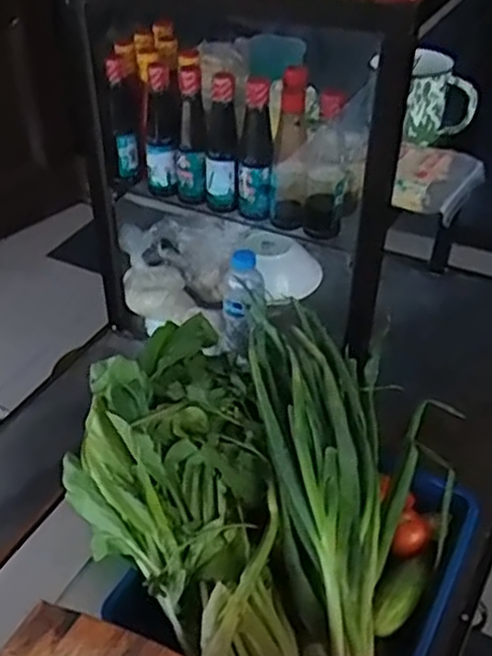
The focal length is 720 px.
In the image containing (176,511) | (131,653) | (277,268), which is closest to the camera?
(131,653)

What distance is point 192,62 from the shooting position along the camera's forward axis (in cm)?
79.3

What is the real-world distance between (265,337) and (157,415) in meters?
0.172

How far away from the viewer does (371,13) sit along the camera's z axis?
61.9cm

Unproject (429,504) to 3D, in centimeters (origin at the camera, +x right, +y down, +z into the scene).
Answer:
(19.5, 19.1, 80.2)

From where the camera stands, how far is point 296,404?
2.428 ft

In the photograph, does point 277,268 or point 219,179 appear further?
point 277,268

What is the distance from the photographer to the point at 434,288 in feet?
3.660

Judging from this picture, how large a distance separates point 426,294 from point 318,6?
53.9 centimetres

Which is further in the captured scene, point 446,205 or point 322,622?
point 446,205

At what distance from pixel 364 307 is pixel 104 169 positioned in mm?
362

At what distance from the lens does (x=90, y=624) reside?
545 millimetres

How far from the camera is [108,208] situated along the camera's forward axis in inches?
36.42

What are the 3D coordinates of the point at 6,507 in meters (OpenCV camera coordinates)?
(-0.284, 0.214, 0.823)

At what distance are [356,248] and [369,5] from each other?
0.240m

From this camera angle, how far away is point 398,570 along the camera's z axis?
72.3cm

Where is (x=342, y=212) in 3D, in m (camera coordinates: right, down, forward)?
(0.105, -0.128, 0.822)

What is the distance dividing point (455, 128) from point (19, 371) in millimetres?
1601

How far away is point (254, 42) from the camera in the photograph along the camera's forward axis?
1.040 metres

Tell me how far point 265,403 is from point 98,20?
0.448m

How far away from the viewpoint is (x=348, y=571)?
0.648m

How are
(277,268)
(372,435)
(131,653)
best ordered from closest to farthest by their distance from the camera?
1. (131,653)
2. (372,435)
3. (277,268)

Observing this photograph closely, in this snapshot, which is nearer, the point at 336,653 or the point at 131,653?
the point at 131,653
